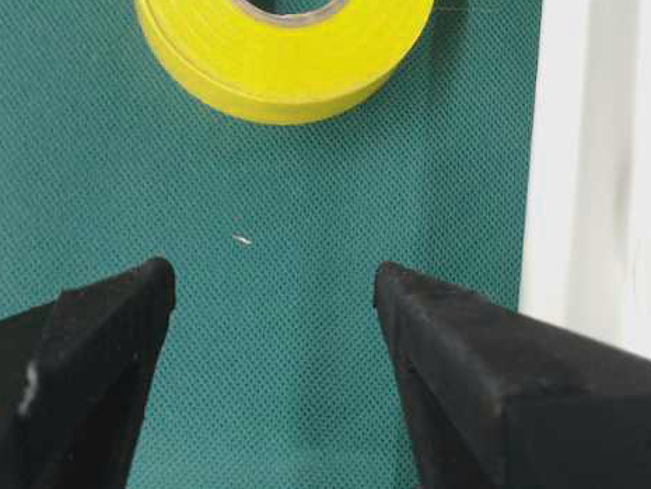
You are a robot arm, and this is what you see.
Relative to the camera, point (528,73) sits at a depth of 24.1 cm.
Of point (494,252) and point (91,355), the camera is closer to point (91,355).
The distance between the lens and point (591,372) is 9.7 cm.
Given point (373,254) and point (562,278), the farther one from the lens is point (373,254).
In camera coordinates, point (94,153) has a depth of 22.1 cm.
